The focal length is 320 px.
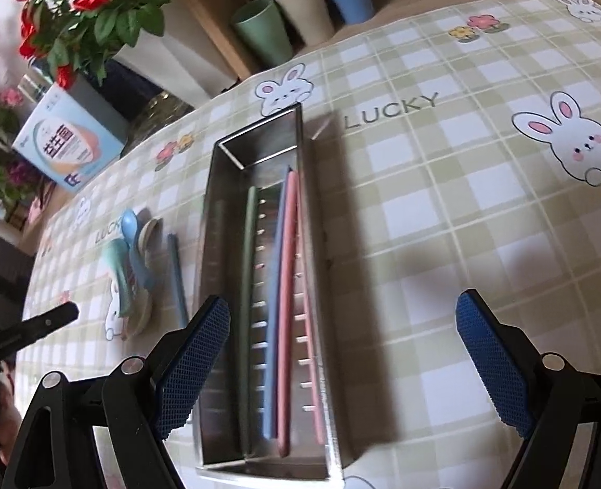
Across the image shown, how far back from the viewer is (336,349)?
19.5 cm

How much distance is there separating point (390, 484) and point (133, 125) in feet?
2.553

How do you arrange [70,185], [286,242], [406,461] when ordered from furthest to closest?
[70,185] → [286,242] → [406,461]

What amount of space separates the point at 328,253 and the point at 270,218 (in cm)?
6.9

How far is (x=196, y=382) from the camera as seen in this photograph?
9.0cm

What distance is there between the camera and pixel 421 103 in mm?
254

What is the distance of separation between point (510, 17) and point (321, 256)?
36.8 cm

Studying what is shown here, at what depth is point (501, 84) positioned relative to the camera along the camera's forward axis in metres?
0.221

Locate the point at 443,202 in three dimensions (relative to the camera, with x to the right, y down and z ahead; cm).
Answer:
(9.8, -2.8, 20.4)

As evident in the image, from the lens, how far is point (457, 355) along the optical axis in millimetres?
160

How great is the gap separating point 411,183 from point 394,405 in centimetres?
15.4

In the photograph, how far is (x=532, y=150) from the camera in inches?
7.26

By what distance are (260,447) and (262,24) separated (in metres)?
0.481

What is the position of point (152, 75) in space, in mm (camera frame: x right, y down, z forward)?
(-241, -253, 414)

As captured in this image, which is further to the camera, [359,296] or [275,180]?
[275,180]

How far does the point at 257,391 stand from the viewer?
0.686 ft

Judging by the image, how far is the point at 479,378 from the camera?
0.486 feet

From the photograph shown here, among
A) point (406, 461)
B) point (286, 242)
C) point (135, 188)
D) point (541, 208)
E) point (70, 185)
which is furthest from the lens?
point (70, 185)

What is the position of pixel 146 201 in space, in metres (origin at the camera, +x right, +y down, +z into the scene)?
(-0.209, -0.053, 0.397)

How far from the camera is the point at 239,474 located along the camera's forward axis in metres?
0.148

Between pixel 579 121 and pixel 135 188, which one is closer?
pixel 579 121

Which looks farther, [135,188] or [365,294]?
[135,188]

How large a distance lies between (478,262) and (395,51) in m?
0.266
